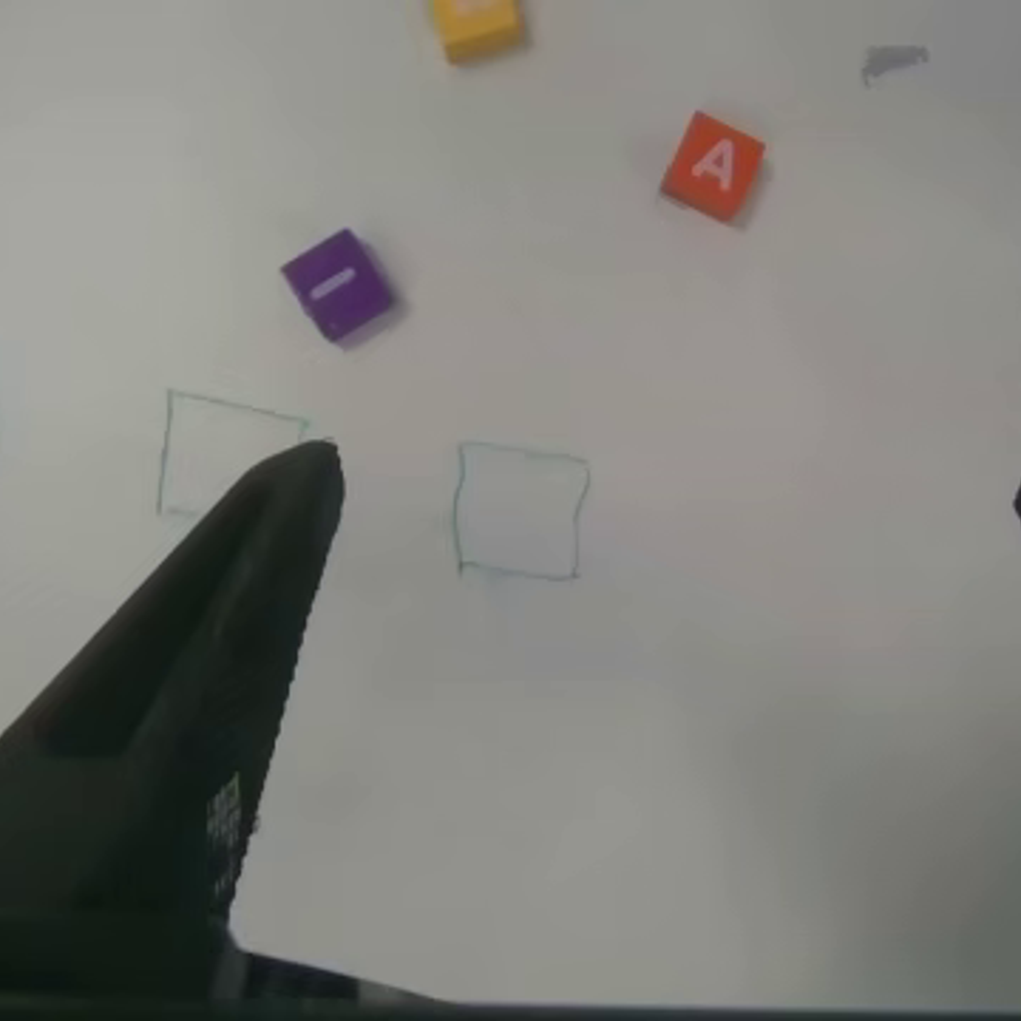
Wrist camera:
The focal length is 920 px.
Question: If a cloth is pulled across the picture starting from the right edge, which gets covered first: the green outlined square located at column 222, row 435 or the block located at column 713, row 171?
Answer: the block

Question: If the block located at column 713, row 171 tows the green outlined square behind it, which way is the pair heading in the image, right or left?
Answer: right

